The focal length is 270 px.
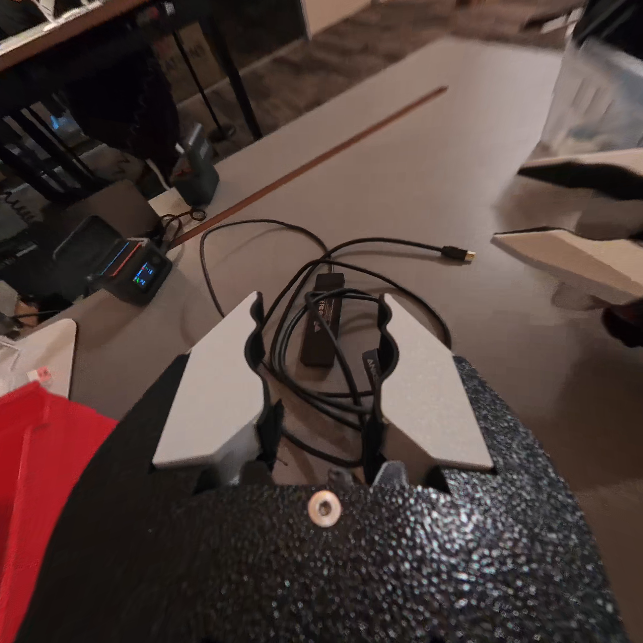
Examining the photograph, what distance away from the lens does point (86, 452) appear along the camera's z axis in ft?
0.649

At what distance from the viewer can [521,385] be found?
0.213 meters

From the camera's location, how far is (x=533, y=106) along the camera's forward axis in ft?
1.273

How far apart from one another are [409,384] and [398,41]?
3570 mm

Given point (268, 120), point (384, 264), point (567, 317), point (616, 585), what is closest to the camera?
point (616, 585)

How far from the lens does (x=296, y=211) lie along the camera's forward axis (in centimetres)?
38.9

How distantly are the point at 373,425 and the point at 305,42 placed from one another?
434.7 cm

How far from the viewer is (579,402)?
0.654ft

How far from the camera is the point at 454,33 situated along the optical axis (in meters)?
2.259

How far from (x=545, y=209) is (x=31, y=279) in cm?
72.9

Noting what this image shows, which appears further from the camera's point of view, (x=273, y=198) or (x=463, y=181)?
(x=273, y=198)

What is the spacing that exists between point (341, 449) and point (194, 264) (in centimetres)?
31.3

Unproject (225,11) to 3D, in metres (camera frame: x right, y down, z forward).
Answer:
(-0.953, -3.076, 2.681)

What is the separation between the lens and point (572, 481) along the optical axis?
0.585ft

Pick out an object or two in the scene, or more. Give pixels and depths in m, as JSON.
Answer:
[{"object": "red bin", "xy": [42, 452], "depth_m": 0.167}, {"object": "lit screen", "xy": [144, 278], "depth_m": 0.345}, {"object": "grey table", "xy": [400, 146], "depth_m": 0.413}, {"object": "black USB hub", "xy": [319, 350], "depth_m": 0.257}, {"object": "dark charger dock", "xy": [198, 163], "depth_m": 0.397}]

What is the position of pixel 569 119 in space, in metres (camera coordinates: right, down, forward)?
(0.273, -0.222, 0.296)

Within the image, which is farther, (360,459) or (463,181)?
(463,181)

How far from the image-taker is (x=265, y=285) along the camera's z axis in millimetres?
330
